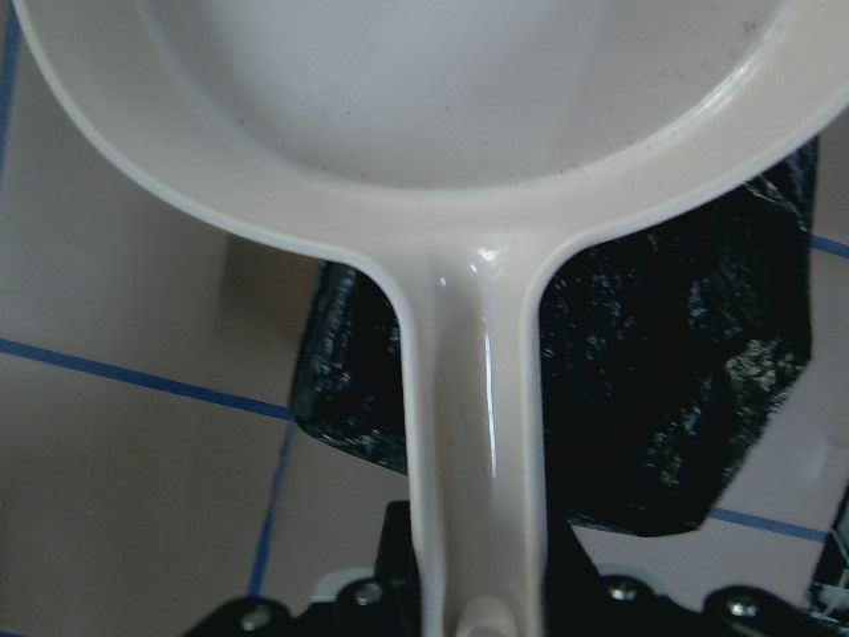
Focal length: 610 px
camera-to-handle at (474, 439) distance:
137 millimeters
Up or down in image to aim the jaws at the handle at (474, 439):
up
